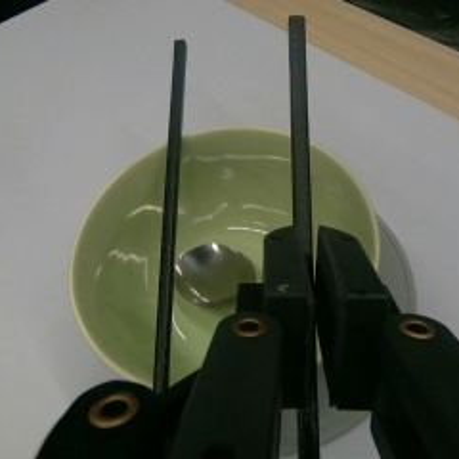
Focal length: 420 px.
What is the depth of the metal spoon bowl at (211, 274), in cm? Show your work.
Physical size ≈ 3.3 cm
Opposite edges: (215, 243), (215, 305)
Apparent size = 305 − 243 = 62 px
Distance = focal length × physical size / apparent size = 420 × 3.3 / 62 = 22.4 cm
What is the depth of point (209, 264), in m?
0.215
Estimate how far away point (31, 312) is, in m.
0.231
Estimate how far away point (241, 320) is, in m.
0.072
